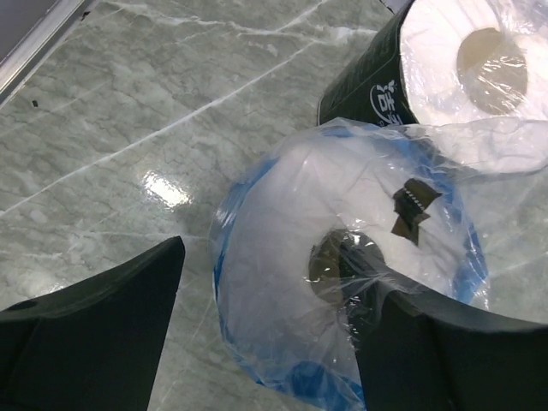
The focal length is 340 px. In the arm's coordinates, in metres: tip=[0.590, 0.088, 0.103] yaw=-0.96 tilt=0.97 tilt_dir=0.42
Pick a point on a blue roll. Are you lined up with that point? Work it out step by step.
Blue roll: at (342, 282)
Going straight down, the gripper lands at: (259, 247)
Gap right in the image ≈ 0.026 m
Gap up in the image ≈ -0.012 m
Image right, in the arm's axes = (cos(yaw), sin(yaw)) = (cos(-0.96), sin(-0.96)) = (0.574, -0.819)
Image up, in the arm's axes = (-sin(yaw), cos(yaw)) = (0.819, 0.574)
Move = gap right * image right + gap up * image up = 0.026 * (0.574, -0.819) + (-0.012) * (0.819, 0.574) = (0.005, -0.028) m
New position = tip + move = (0.590, 0.088) + (0.005, -0.028) = (0.595, 0.060) m
Length of the move = sqrt(0.005^2 + (-0.028)^2) = 0.028 m
Lined up (within 0.02 m)? 0.028 >= 0.02, so no
